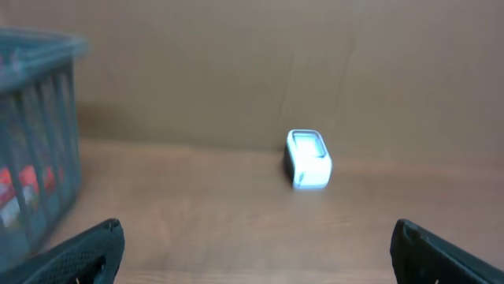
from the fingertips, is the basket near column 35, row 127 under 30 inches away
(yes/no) Yes
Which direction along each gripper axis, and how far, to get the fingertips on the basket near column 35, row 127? Left: 10.7 inches, down: 2.0 inches, forward: 8.7 inches
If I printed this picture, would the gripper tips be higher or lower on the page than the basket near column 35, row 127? Lower
